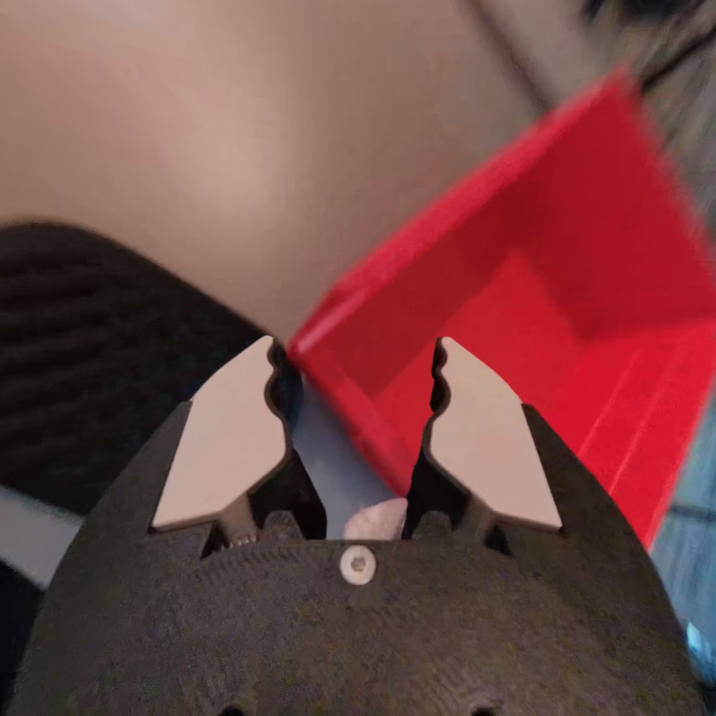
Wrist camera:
<question>In this picture, how far from the camera is point <630, 481>?</question>
<answer>Roughly 203 mm.</answer>
<question>In this picture, how far from the camera is the empty red bin seen at <542, 271>?</question>
<answer>Roughly 317 mm.</answer>
<question>In this picture, how far from the camera is point <602, 37>?</question>
<answer>Roughly 1313 mm.</answer>
<question>In this picture, how far from the camera is point <235, 142>?</question>
<answer>Roughly 213 mm.</answer>
<question>In this picture, how far from the camera is point <713, 313>?</question>
<answer>Roughly 258 mm.</answer>
<question>In this picture, how far from the camera is point <459, 62>?</question>
<answer>Roughly 307 mm.</answer>
<question>the camera and point <711, 289> more than 600 mm apart? Answer yes or no.</question>
<answer>no</answer>
<question>Could you check if point <327, 385> is closer to the camera than 100 mm? Answer yes or no.</question>
<answer>no</answer>
